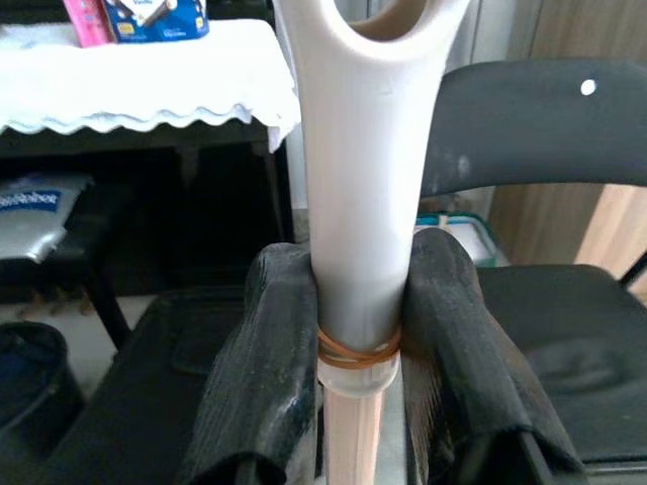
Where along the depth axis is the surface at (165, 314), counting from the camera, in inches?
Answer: About 35.6 inches.
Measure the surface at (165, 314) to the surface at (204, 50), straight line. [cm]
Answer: About 55.8 centimetres.
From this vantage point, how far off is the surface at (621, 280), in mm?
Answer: About 758 millimetres.
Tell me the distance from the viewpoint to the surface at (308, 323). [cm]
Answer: About 6.9 centimetres.
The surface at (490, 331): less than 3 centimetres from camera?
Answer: No.
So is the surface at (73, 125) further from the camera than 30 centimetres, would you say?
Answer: Yes.
